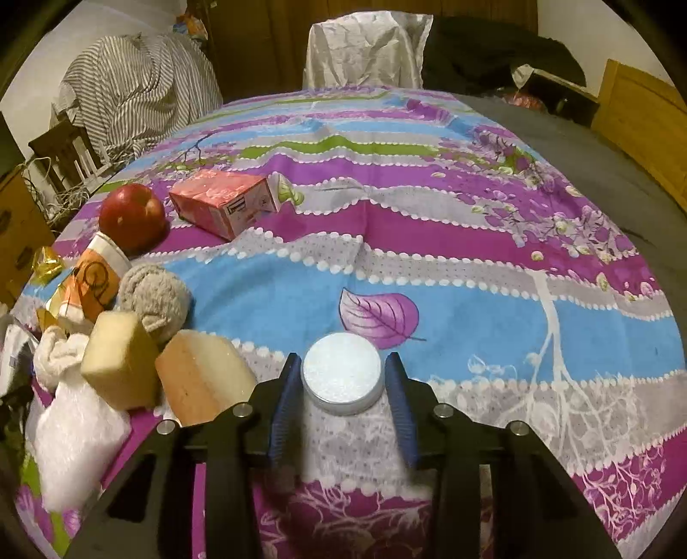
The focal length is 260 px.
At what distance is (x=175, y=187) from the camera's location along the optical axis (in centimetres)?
21.5

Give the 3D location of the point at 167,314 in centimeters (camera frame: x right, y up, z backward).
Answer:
(-9.6, -1.1, -12.0)

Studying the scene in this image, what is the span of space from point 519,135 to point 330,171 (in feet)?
1.564

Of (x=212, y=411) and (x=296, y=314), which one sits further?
(x=296, y=314)

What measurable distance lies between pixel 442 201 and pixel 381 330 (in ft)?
0.476

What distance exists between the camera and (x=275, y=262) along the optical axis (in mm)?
162

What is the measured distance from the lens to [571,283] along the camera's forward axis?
0.147 metres

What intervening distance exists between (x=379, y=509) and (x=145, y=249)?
27.4 centimetres

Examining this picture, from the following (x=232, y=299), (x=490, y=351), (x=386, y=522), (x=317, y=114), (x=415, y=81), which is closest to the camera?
(x=386, y=522)

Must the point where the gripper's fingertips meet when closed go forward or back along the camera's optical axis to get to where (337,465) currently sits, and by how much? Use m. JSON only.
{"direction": "back", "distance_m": 0.037}

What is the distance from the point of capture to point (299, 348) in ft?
0.416

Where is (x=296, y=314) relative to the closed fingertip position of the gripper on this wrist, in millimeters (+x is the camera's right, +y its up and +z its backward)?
(-26, 27, -11)

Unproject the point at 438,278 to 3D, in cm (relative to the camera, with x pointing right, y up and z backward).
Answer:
(5.7, 1.0, -15.3)

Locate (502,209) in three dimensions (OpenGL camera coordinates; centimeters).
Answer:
(14.8, 8.1, -20.7)

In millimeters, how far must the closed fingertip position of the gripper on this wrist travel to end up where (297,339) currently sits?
29

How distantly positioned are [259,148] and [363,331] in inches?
13.16

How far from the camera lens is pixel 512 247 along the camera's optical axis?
6.79 inches

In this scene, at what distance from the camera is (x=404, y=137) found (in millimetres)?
322

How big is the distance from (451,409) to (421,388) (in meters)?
0.017

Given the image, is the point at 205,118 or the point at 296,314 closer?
the point at 296,314

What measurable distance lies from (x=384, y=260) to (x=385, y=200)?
0.075 metres

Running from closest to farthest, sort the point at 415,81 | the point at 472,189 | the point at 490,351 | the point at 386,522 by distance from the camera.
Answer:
the point at 386,522 < the point at 490,351 < the point at 472,189 < the point at 415,81

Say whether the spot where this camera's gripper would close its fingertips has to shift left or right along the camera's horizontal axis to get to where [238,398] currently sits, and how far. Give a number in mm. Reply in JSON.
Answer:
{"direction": "left", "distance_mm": 45}

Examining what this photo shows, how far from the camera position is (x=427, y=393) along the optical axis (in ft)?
0.292

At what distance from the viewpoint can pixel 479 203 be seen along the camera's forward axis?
0.212 metres

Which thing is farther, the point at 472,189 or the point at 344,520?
the point at 472,189

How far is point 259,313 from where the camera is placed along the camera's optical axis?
0.141 m
